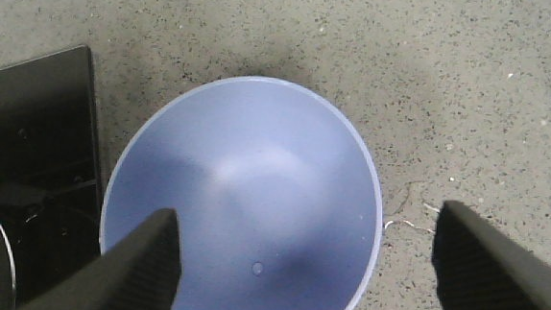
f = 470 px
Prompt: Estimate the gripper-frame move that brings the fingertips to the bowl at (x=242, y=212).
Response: In the gripper frame, the offset from the fingertips to the bowl at (x=242, y=212) is 4.4 centimeters to the left, 10.2 centimeters down and 17.1 centimeters forward.

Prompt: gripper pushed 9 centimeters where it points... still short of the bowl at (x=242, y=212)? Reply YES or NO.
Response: YES

